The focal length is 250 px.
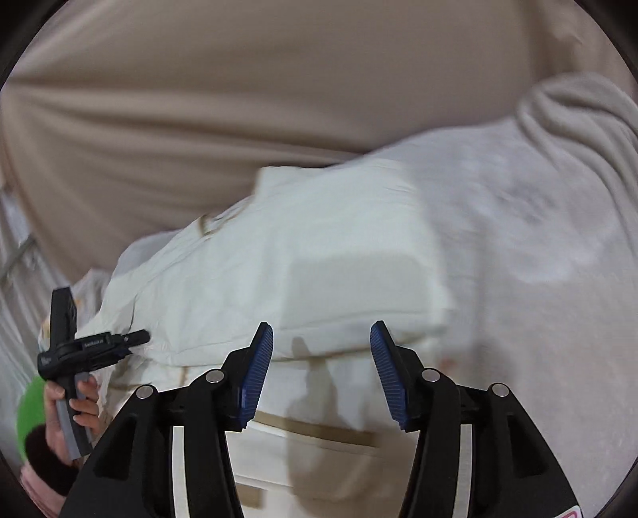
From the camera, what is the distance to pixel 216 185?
38.6 cm

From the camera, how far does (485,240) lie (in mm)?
180

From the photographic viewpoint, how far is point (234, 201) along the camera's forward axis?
0.42 metres

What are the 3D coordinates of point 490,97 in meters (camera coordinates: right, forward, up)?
(0.261, 0.244, 0.263)

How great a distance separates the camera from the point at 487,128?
251 mm

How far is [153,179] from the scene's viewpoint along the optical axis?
325mm

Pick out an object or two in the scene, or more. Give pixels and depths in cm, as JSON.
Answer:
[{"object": "grey blanket", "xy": [518, 239], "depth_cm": 16.4}]

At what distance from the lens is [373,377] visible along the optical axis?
0.16 metres

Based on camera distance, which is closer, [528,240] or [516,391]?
[516,391]

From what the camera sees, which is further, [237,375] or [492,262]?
[492,262]

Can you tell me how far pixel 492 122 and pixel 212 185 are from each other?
486 mm

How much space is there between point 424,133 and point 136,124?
0.43 m

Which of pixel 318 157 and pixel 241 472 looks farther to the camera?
pixel 318 157

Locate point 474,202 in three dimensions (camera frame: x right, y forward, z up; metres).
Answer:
(0.153, 0.206, 0.065)

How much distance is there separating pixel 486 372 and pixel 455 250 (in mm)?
106

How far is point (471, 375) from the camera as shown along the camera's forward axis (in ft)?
0.42

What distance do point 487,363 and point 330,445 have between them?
0.403 feet

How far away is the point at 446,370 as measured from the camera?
142mm
